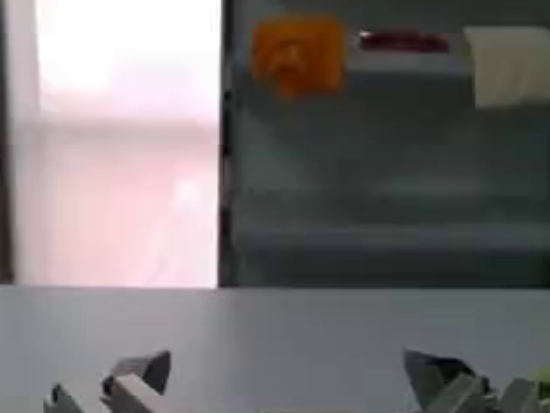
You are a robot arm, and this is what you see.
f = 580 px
the surface at column 395, row 110 depth estimate ... 1.54 meters
the surface at column 295, row 147 depth value ... 1.54 meters
measured depth of the surface at column 56, row 58 ... 1.67 meters
